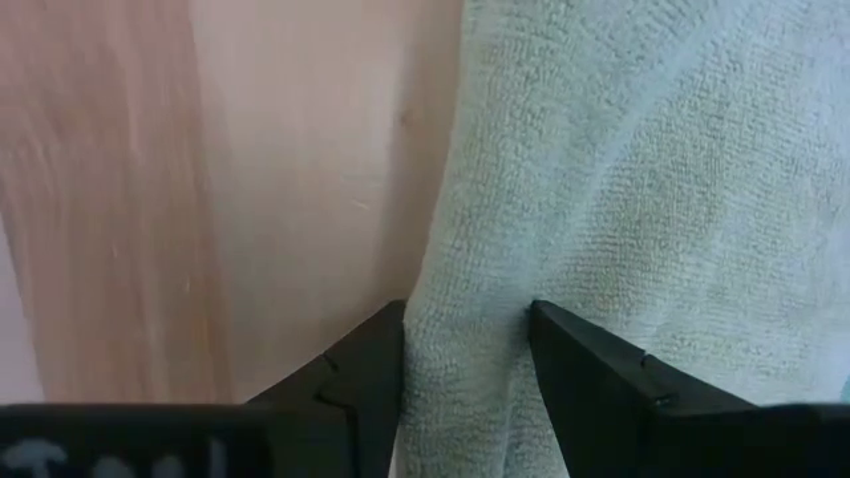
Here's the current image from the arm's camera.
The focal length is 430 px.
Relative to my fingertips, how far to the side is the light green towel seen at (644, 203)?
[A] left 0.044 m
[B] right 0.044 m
[B] right 0.044 m
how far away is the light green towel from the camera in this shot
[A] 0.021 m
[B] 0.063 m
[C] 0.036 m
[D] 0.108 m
[D] 0.108 m
